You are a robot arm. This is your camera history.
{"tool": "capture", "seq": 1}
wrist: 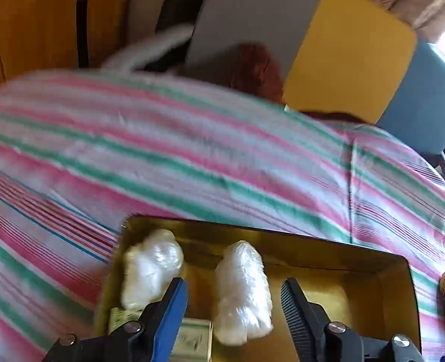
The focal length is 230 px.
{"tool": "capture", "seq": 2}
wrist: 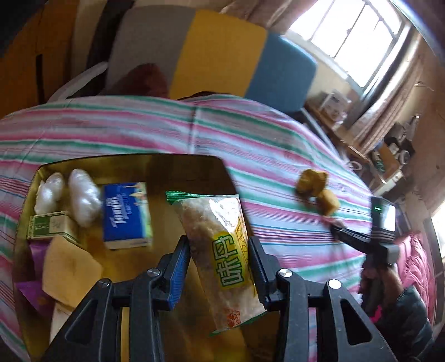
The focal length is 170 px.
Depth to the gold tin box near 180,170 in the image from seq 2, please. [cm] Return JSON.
{"answer_cm": 23}
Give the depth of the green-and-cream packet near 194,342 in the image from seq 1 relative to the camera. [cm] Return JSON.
{"answer_cm": 12}
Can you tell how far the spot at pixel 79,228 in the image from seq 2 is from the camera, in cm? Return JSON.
{"answer_cm": 15}
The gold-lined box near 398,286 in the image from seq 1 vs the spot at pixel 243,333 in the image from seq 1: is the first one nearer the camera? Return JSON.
{"answer": false}
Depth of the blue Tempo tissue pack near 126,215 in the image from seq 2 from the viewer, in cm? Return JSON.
{"answer_cm": 16}
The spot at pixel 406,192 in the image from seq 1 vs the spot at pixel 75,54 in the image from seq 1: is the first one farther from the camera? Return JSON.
{"answer": false}
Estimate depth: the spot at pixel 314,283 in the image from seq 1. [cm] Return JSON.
{"answer_cm": 19}
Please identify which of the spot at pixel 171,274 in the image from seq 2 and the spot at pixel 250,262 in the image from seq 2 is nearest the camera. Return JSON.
{"answer": "spot at pixel 171,274 in the image from seq 2"}
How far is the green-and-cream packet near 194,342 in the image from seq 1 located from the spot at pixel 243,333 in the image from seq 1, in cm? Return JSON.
{"answer_cm": 3}
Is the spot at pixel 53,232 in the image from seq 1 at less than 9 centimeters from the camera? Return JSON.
{"answer": false}
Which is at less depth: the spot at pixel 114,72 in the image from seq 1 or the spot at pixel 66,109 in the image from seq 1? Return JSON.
{"answer": "spot at pixel 66,109 in the image from seq 1"}
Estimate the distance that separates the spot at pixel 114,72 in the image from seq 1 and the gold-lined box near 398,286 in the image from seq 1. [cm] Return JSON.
{"answer_cm": 54}
